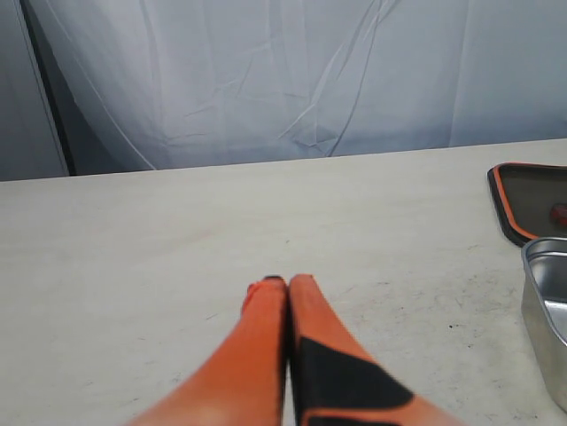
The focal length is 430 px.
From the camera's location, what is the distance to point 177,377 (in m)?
0.335

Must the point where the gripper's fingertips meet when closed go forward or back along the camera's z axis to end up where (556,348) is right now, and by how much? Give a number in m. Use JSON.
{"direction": "forward", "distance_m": 0.174}

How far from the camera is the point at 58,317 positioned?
0.400 m

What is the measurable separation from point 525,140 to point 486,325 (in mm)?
544

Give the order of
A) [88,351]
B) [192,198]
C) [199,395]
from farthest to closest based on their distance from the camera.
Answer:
[192,198] > [88,351] > [199,395]

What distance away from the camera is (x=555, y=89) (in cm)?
75.9

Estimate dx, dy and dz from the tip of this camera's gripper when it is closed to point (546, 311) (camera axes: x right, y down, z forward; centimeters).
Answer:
(18.3, 5.1, 18.9)

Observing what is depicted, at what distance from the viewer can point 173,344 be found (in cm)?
36.4

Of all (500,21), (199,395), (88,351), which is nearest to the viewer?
(199,395)

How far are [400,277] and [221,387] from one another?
38.8 cm

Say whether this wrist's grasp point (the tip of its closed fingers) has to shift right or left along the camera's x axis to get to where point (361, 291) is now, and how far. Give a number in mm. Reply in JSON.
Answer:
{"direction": "right", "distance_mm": 73}

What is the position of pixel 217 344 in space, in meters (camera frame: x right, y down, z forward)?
(-0.053, 0.124, 0.361)

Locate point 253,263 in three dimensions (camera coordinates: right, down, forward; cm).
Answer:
(-3.0, 7.3, 45.8)

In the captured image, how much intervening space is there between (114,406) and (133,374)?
2.8 cm

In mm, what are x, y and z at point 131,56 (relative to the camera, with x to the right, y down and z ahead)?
(-225, -204, 656)

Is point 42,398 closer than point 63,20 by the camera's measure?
Yes

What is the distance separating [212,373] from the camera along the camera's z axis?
0.237 feet

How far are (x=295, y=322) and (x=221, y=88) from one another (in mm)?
637

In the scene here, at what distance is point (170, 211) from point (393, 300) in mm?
301

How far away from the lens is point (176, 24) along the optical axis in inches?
25.21

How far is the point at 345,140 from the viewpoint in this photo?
76.4 cm

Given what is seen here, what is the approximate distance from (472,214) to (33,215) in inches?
21.84

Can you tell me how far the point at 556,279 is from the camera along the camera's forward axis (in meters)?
0.385

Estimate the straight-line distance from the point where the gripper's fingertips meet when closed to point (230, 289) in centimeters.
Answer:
31.3

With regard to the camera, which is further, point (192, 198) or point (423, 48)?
point (423, 48)

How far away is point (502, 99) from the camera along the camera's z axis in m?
0.759

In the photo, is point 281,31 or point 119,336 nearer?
point 119,336
